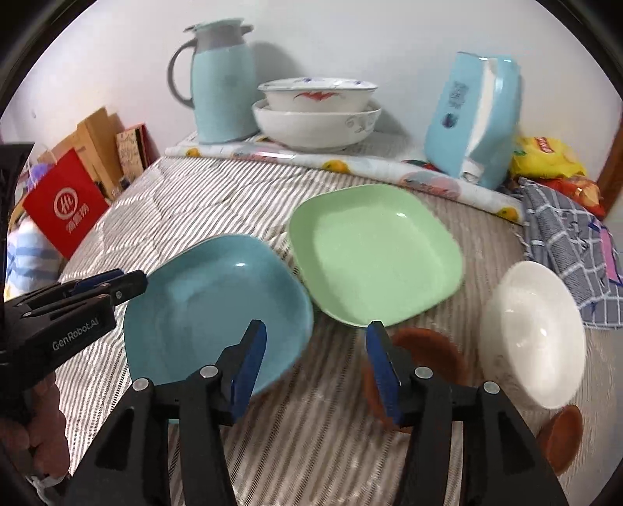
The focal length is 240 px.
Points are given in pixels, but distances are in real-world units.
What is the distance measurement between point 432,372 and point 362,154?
323 millimetres

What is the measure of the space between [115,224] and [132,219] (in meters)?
0.040

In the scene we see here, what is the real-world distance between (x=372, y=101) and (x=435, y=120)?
4.10 inches

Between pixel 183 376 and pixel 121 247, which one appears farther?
pixel 121 247

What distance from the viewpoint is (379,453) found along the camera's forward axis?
0.400ft

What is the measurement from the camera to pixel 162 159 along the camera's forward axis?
36.3 cm

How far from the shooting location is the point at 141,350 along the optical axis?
14.0cm

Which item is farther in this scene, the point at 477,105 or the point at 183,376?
the point at 477,105

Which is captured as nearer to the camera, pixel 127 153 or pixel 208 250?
pixel 208 250

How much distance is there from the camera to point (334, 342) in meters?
0.174

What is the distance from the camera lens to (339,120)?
0.251 meters

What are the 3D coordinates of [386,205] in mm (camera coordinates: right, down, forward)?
(75, -63, 243)

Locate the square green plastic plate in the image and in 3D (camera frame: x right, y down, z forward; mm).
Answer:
(374,261), at (53, -3, 217)

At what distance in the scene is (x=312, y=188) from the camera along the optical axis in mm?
282

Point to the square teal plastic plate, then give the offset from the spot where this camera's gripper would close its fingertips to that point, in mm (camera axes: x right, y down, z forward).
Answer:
(214, 308), offset (-85, -1, 55)

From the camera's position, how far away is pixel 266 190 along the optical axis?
0.283 metres

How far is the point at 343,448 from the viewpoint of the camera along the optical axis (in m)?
0.127

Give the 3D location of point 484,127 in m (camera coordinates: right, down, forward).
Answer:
(0.190, -0.156, 0.189)

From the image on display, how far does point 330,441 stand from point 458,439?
0.098 m
